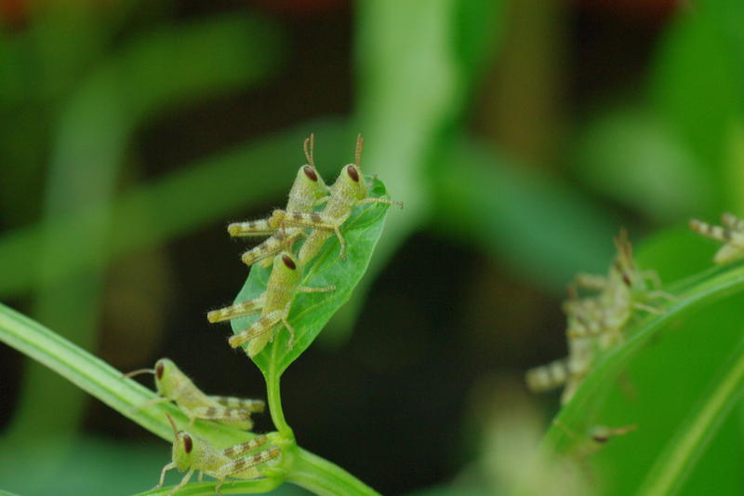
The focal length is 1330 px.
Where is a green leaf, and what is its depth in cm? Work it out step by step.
Position in the image: (317, 276)
Edge pixels: (256, 364), (386, 196)
Span in the image = sqrt((386 - 256)**2 + (364 - 196)**2) = 212 px
Actual span ~ 1.5 cm
Distance = focal length * actual span / span in the image = 1330 * 1.5 / 212 = 9.4 cm
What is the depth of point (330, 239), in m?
0.10
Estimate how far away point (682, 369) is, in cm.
12.3
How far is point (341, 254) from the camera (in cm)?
9.3
